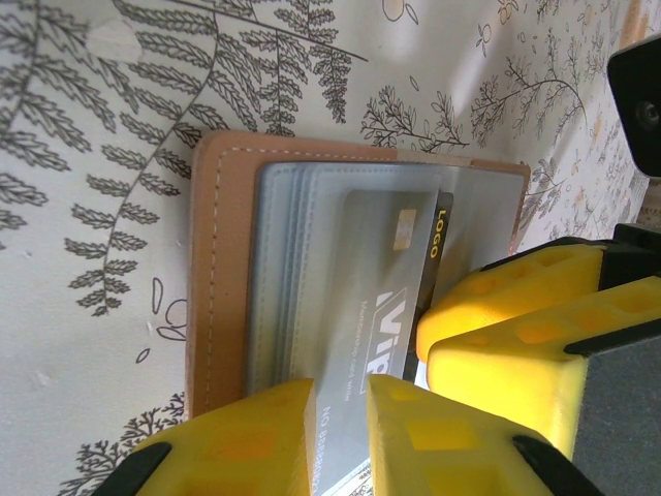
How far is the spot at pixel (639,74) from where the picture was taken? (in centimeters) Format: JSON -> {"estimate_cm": 12.3}
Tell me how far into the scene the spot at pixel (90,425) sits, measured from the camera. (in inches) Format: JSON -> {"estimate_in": 2.8}
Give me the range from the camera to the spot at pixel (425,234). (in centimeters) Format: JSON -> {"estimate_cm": 11.7}
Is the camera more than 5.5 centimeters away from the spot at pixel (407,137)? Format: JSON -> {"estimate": true}
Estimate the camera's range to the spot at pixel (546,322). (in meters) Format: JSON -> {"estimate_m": 0.101}
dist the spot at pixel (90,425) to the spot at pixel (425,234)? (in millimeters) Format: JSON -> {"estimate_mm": 91}
